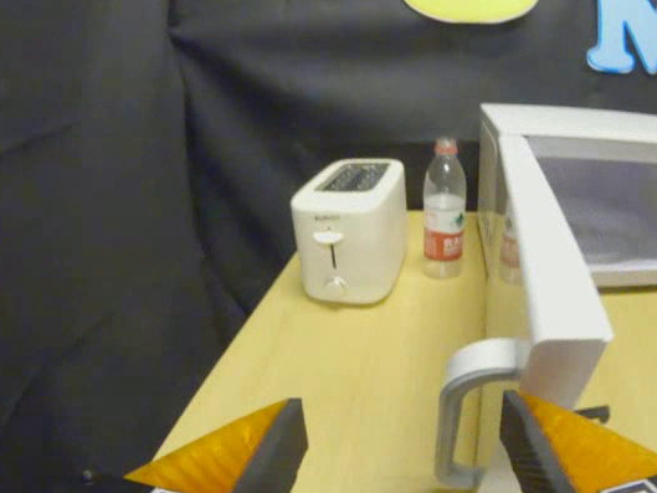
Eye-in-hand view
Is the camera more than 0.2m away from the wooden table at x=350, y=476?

yes

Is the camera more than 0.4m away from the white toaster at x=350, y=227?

yes

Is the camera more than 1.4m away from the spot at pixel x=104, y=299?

no

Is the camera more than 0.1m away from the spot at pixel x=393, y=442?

yes

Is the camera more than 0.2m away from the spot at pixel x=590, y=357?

no

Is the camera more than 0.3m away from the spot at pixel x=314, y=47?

yes

